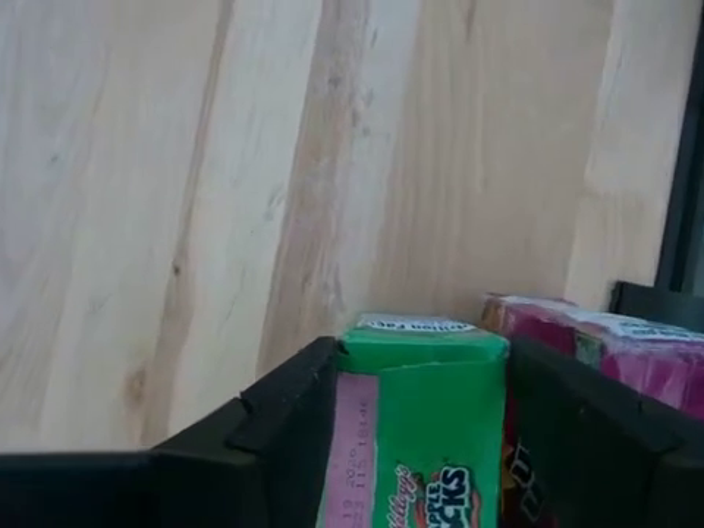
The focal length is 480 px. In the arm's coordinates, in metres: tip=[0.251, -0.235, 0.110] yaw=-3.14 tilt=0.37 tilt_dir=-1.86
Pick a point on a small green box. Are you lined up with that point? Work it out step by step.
Small green box: at (420, 411)
Spot straight below the gripper: (420, 351)
Gap right in the image ~ -0.001 m
Gap up in the image ~ -0.012 m
Image right, in the arm's axes = (cos(yaw), sin(yaw)) = (cos(-3.14), sin(-3.14)) = (-1.000, -0.002)
Image up, in the arm's axes = (-sin(yaw), cos(yaw)) = (0.002, -1.000)
Move = gap right * image right + gap up * image up = -0.001 * (-1.000, -0.002) + (-0.012) * (0.002, -1.000) = (0.001, 0.012) m
Goal = tip + move = (0.251, -0.235) + (0.001, 0.012) = (0.252, -0.223) m
Length of the move = sqrt(0.001**2 + 0.012**2) = 0.012 m
Lined up (within 0.02 m)? 0.012 < 0.02, so yes
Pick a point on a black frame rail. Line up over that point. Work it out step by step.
Black frame rail: at (688, 140)
Spot straight below the gripper: (420, 351)
Gap right in the image ~ 0.159 m
Gap up in the image ~ 0.084 m
Image right, in the arm's axes = (cos(yaw), sin(yaw)) = (cos(-3.14), sin(-3.14)) = (-1.000, -0.002)
Image up, in the arm's axes = (-sin(yaw), cos(yaw)) = (0.002, -1.000)
Move = gap right * image right + gap up * image up = 0.159 * (-1.000, -0.002) + 0.084 * (0.002, -1.000) = (-0.159, -0.084) m
Goal = tip + move = (0.251, -0.235) + (-0.159, -0.084) = (0.092, -0.319) m
Length of the move = sqrt((-0.159)**2 + (-0.084)**2) = 0.180 m
Lined up already (within 0.02 m)? 0.180 >= 0.02, so no
